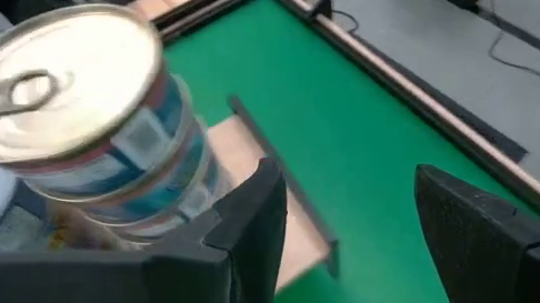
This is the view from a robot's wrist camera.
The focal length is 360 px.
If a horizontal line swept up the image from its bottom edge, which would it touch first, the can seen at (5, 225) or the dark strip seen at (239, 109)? The can.
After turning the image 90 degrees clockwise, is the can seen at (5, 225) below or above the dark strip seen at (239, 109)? Above.
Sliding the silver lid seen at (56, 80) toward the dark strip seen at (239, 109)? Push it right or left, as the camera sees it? Right.
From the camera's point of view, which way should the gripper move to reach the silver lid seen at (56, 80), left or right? Left.
